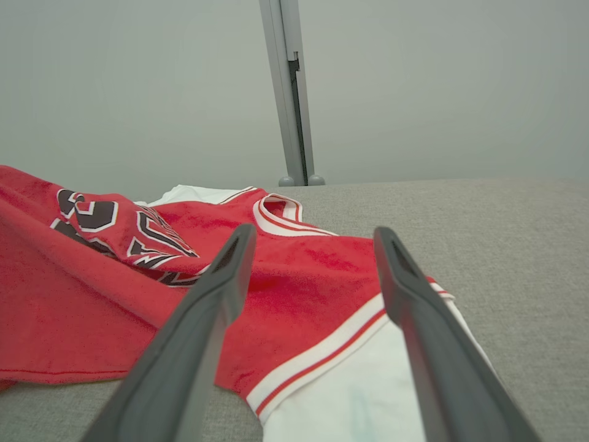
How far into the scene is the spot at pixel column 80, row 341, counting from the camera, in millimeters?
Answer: 218
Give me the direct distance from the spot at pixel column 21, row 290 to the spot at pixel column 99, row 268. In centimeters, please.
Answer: 6.9
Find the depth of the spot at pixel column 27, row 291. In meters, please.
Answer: 0.230
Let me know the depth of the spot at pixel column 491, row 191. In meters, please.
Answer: 0.339
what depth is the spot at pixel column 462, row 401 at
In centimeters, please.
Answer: 5.5
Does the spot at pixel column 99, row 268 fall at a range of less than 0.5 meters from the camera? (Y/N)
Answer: Y
